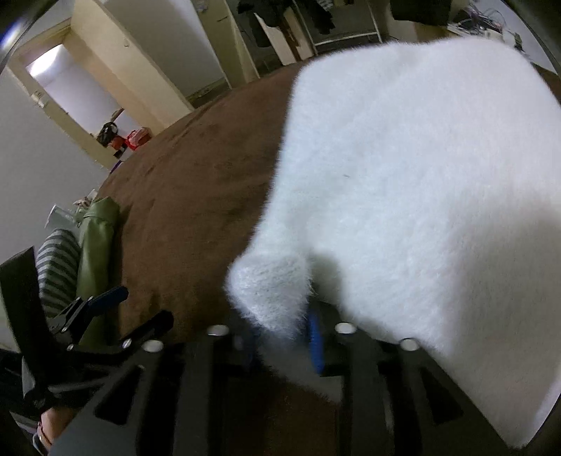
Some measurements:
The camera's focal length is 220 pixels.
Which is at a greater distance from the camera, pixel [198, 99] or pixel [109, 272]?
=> pixel [198, 99]
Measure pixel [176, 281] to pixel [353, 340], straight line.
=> ~20.8 centimeters
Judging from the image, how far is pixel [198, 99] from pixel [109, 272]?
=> ~217.0 centimeters
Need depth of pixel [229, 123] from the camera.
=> ~31.2 centimeters
